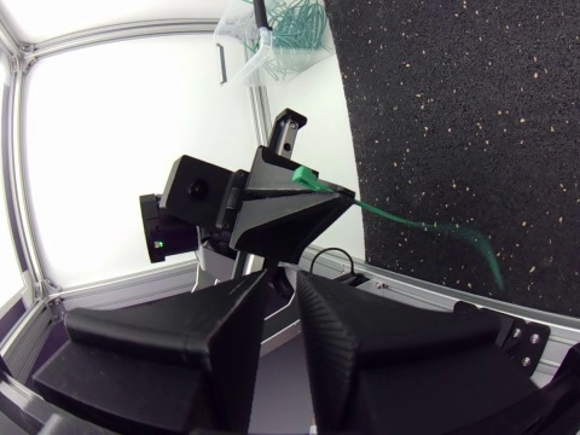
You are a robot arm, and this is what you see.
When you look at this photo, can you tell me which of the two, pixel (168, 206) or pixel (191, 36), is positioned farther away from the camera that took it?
Pixel (191, 36)

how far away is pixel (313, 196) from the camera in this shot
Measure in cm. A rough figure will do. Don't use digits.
Thirteen centimetres

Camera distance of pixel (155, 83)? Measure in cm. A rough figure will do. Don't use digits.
Sixty-four centimetres

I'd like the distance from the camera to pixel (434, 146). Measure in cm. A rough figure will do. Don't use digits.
Thirty-four centimetres

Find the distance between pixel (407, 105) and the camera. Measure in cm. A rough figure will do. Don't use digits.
Thirty-six centimetres

